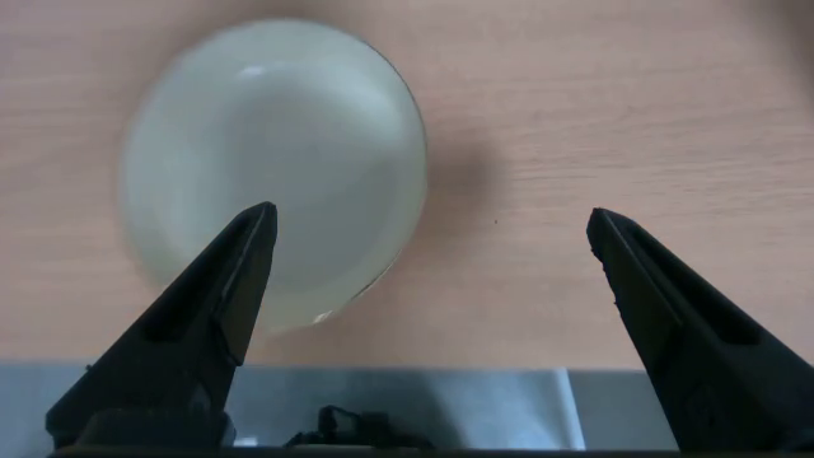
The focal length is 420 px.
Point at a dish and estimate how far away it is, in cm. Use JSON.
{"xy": [274, 172], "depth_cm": 20.4}
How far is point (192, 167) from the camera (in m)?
0.21
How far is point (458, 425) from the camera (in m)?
0.18
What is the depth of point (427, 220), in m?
0.19
